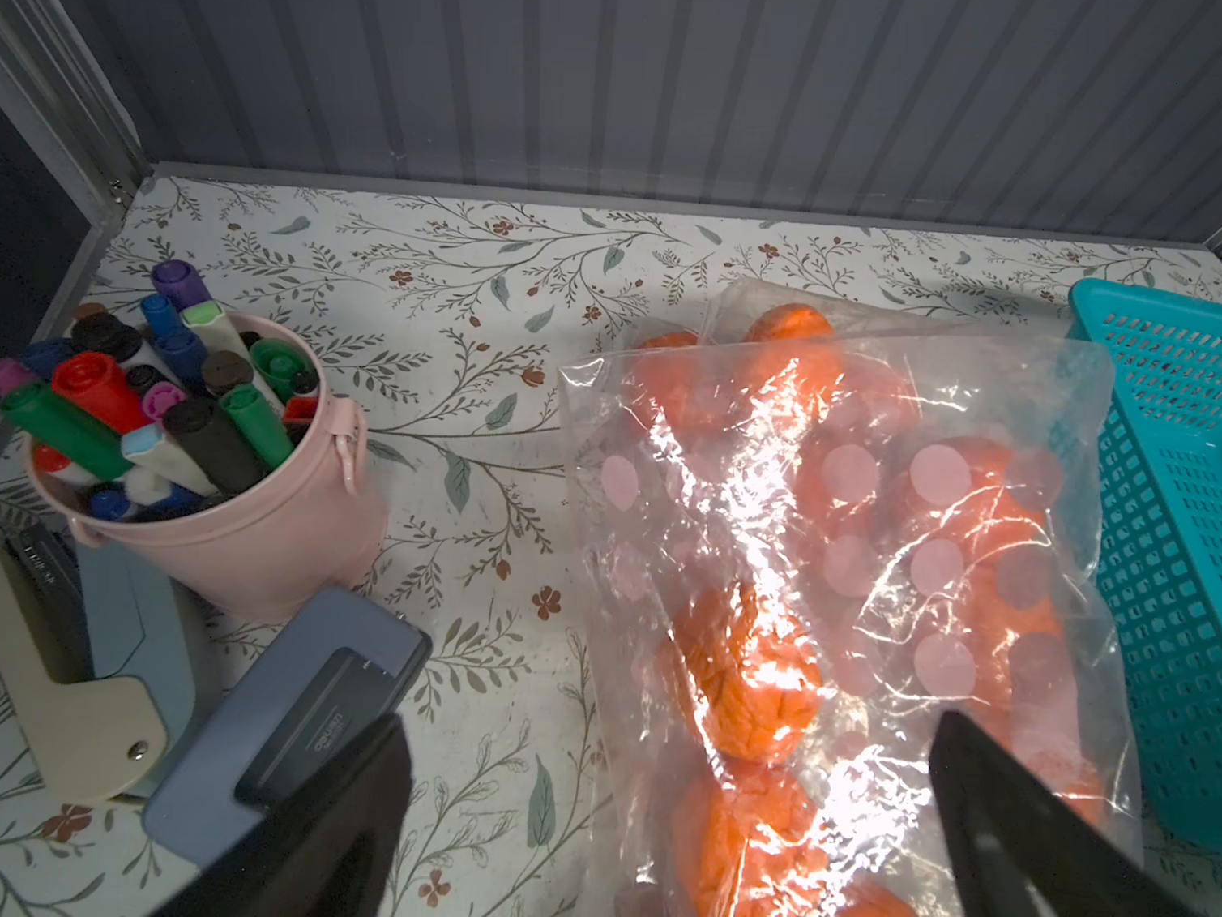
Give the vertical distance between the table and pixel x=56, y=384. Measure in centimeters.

15.1 cm

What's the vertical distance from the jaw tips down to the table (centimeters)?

21.2 cm

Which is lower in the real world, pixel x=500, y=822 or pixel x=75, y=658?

Pixel x=500, y=822

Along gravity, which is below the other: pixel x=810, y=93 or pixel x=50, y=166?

Pixel x=50, y=166

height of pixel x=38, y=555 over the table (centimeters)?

3.0 cm

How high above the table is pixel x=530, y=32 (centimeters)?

10.7 cm

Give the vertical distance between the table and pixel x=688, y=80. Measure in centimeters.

8.8 cm

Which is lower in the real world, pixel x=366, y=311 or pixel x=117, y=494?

Pixel x=366, y=311

